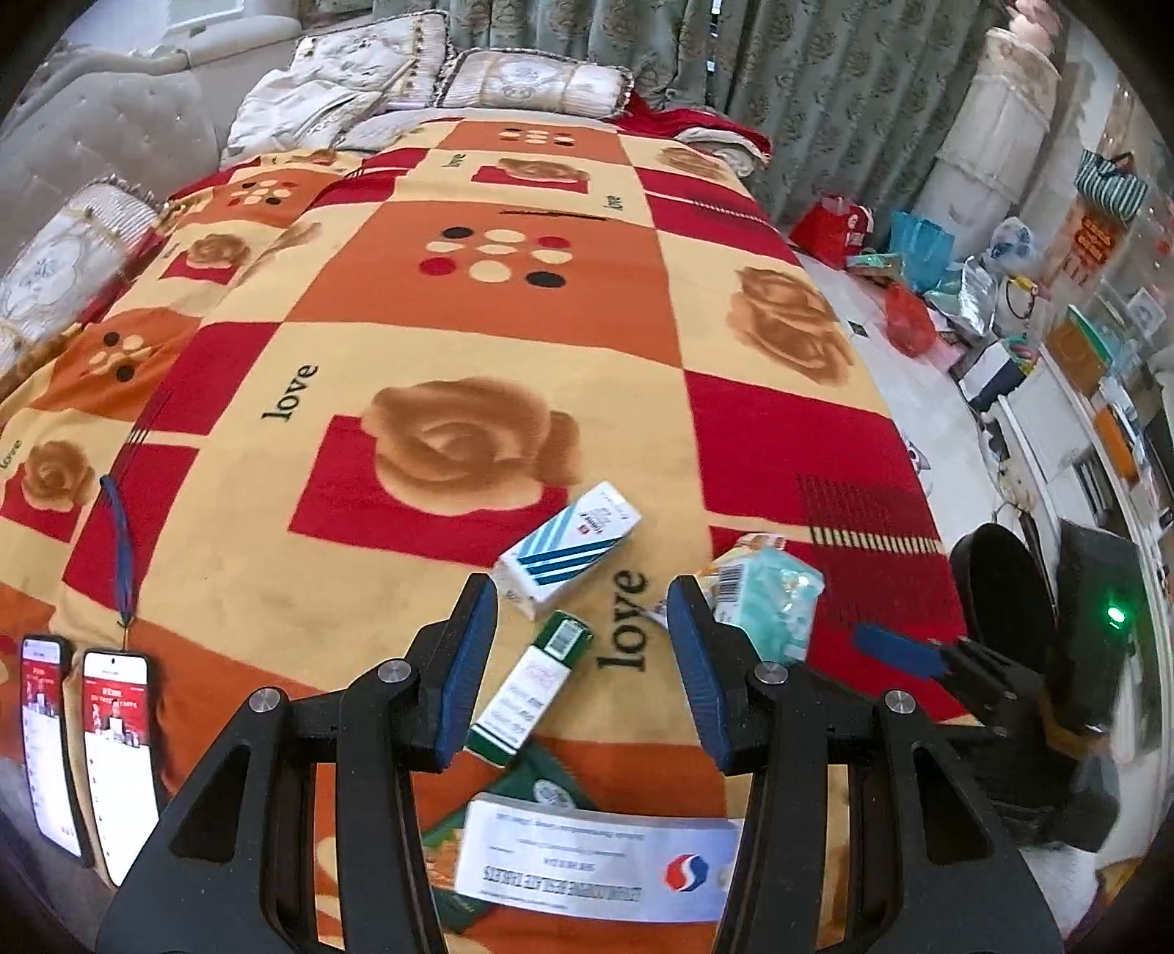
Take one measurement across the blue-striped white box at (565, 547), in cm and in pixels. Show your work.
Real span ≈ 2.9 cm
Edges: (543, 524), (586, 570)
Span in the image = √((586 - 543)² + (570 - 524)²) = 63 px
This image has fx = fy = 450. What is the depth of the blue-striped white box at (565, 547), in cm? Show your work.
Depth = focal length × real span / span in the image = 450 × 2.9 / 63 = 20.7 cm
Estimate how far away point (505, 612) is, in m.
0.213
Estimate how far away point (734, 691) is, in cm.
7.5
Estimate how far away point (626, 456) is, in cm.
27.7
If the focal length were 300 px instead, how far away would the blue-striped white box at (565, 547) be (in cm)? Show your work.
Depth = focal length × real span / span in the image = 300 × 2.9 / 63 = 13.8 cm
